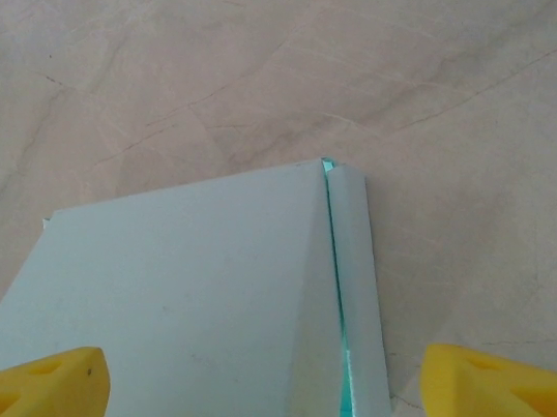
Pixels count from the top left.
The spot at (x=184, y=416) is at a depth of 11cm.
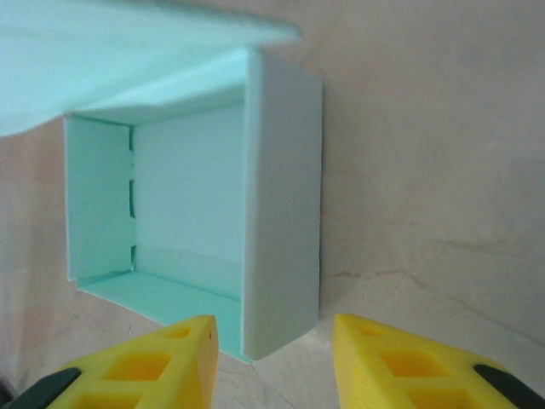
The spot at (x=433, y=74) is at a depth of 11cm.
